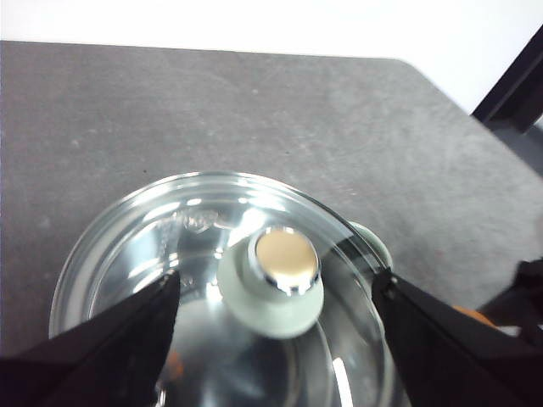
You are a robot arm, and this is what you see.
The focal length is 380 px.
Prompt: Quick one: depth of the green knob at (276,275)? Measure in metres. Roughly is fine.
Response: Around 0.21 metres

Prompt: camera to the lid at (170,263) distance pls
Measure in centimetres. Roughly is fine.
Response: Around 31 centimetres

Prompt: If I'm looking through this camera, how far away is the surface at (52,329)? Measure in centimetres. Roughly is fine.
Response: Around 21 centimetres

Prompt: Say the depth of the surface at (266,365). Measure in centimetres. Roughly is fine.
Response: Around 34 centimetres

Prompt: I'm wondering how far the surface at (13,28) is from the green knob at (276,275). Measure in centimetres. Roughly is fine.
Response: Around 57 centimetres

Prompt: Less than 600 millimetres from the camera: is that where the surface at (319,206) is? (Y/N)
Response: Y

